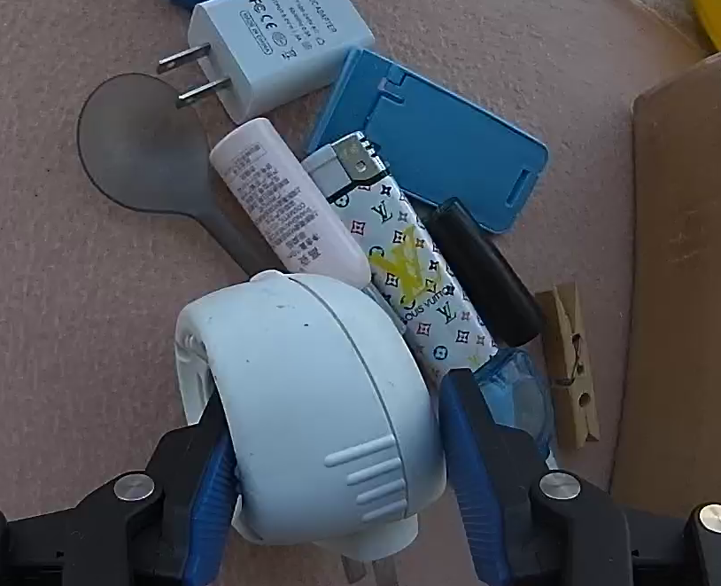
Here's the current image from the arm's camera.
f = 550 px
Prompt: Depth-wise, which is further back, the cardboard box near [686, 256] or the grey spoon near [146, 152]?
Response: The cardboard box

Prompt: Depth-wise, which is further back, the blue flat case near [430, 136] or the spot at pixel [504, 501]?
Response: The blue flat case near [430, 136]

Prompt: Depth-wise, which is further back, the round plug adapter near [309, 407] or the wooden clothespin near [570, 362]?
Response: The wooden clothespin

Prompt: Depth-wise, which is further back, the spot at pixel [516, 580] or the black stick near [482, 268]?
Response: The black stick near [482, 268]

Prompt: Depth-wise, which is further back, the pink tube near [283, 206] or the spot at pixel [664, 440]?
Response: The spot at pixel [664, 440]

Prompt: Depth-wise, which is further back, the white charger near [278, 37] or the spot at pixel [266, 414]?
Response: The white charger near [278, 37]

